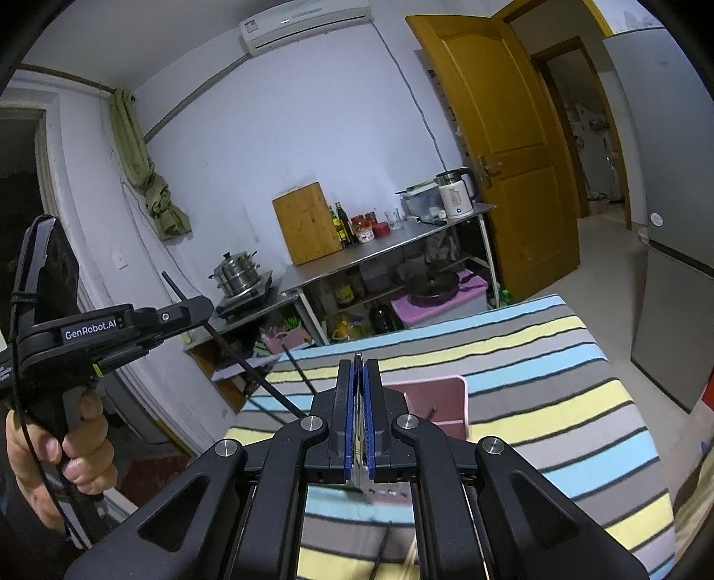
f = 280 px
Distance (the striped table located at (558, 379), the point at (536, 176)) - 1.57 m
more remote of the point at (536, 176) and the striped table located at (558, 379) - The point at (536, 176)
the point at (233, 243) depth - 1.60 m
